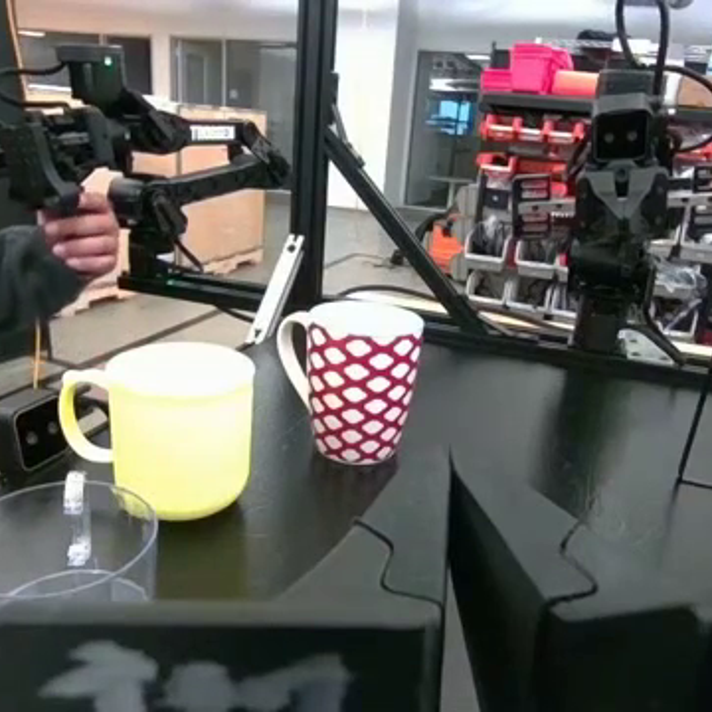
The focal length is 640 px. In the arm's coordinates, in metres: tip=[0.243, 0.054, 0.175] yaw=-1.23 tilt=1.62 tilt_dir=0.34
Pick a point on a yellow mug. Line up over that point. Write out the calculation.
Yellow mug: at (177, 386)
Spot straight below the gripper: below the image
Error right in the image ≈ -0.122 m
Error up in the image ≈ 0.249 m
Image right, in the arm's axes = (cos(yaw), sin(yaw)) = (cos(-1.23), sin(-1.23)) = (0.334, -0.942)
Image up, in the arm's axes = (-sin(yaw), cos(yaw)) = (0.942, 0.334)
Move = error right × image right + error up × image up = -0.122 × (0.334, -0.942) + 0.249 × (0.942, 0.334) = (0.194, 0.198) m
Goal = tip + move = (0.243, 0.054) + (0.194, 0.198) = (0.437, 0.252) m
Distance to move = √(0.194² + 0.198²) = 0.277 m
Lined up before the move (within 0.02 m)? 0.277 ≥ 0.02, so no
